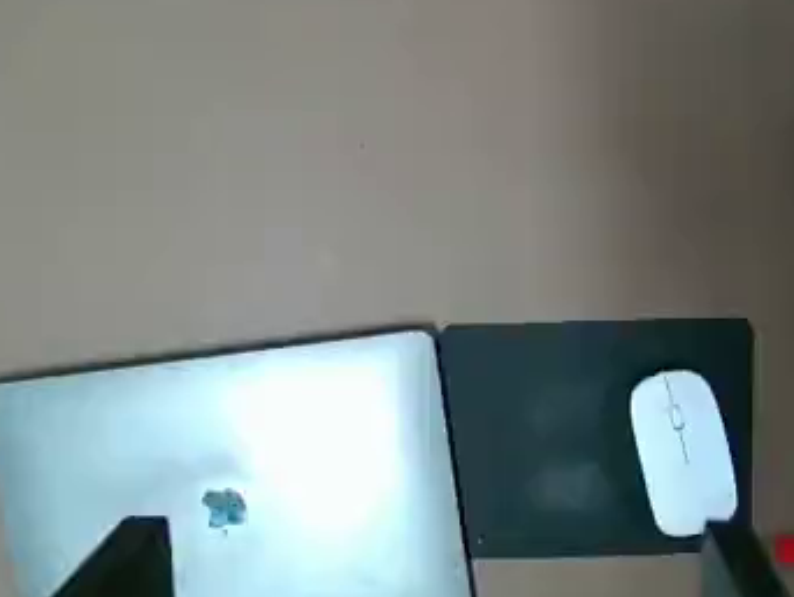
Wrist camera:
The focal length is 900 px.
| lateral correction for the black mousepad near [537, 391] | Right. |
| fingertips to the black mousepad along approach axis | 43.4 cm. |
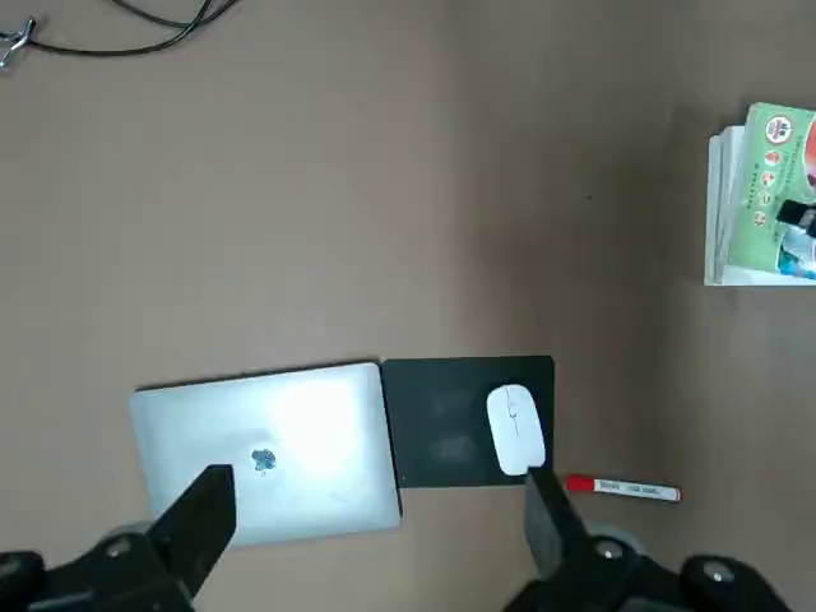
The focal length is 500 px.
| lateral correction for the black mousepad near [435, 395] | Right. |
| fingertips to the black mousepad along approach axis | 43.4 cm. |
